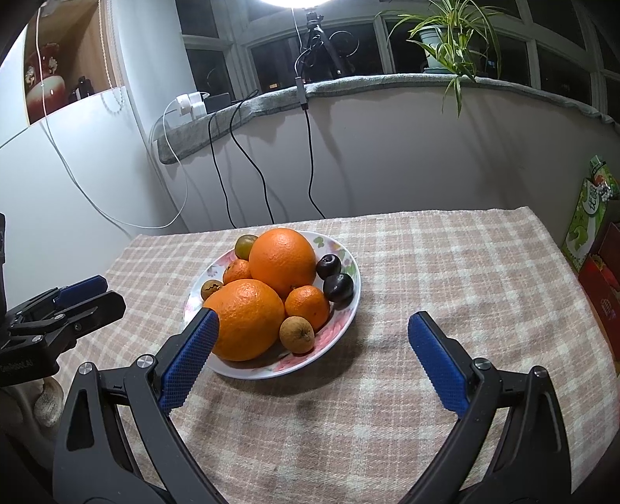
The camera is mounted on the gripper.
viewer distance to the flowered white plate @ (344,310): 18.9 cm
viewer distance to the point at (187,112): 45.0 cm
viewer distance to the checked tablecloth @ (466,271): 21.7 cm
viewer distance to the point at (170,171): 55.3 cm
